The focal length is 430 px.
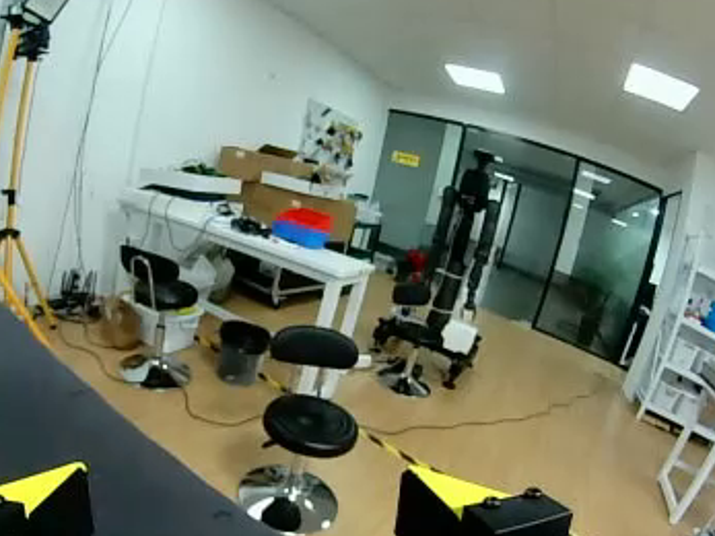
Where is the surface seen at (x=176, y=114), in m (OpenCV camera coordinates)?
(-1.196, -1.118, 2.727)

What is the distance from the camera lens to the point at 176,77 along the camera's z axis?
2.626 m

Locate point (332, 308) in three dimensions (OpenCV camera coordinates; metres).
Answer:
(-0.105, 0.170, 1.841)

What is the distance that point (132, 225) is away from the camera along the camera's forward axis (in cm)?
245.9

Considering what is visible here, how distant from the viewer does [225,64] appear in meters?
2.978

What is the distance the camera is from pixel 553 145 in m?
4.620

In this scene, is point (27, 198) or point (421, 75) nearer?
point (27, 198)

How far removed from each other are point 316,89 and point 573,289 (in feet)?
11.605

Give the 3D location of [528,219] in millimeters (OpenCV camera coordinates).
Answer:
(2040, -613, 4854)

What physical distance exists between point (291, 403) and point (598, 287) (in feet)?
14.497

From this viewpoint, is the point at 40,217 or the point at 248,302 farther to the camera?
the point at 248,302

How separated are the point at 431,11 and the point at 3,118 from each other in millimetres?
2900

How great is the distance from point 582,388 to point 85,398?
150.48 inches

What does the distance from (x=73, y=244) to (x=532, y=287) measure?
465.7 cm

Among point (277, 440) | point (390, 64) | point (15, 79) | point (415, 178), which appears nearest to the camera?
point (277, 440)

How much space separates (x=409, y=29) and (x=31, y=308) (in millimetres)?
3536

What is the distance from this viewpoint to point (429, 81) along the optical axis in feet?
15.006

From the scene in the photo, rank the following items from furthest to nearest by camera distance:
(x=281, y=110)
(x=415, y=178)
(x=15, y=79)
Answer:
(x=415, y=178)
(x=281, y=110)
(x=15, y=79)

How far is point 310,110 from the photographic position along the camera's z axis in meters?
4.050

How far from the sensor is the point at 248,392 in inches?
78.73

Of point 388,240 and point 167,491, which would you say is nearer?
point 167,491

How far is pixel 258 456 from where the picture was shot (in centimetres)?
155.3

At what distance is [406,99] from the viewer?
5.366 metres
